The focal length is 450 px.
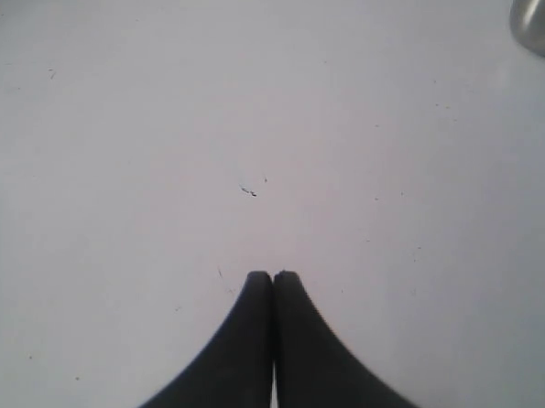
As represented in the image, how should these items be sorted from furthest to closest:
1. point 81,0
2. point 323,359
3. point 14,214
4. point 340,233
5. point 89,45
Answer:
1. point 81,0
2. point 89,45
3. point 14,214
4. point 340,233
5. point 323,359

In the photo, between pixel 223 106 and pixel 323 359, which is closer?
pixel 323 359

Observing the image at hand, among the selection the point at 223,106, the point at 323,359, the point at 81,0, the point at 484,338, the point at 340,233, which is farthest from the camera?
the point at 81,0

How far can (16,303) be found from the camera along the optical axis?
31.7 centimetres

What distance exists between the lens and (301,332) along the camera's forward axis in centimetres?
8.6

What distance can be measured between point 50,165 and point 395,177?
287 mm

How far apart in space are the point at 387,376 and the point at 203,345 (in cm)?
11.3

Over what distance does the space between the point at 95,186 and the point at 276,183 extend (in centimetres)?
14.8

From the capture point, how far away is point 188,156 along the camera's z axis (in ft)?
1.235

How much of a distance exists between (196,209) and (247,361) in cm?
27.5

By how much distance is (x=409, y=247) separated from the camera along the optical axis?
31.1 centimetres

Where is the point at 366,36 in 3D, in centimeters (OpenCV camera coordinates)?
(9.3, -16.6, 44.1)

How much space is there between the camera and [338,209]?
333 millimetres

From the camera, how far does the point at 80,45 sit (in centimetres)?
48.2

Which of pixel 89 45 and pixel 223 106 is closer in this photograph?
pixel 223 106

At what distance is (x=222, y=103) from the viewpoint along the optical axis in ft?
1.341

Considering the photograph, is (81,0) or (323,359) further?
(81,0)

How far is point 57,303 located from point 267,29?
1.063ft

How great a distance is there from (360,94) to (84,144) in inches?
9.76

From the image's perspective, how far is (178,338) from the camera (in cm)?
29.3

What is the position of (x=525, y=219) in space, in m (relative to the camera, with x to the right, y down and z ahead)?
(0.173, 0.010, 0.316)

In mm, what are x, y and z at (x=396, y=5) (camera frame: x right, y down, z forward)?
(127, -205, 462)

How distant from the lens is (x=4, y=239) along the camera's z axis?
1.139 ft
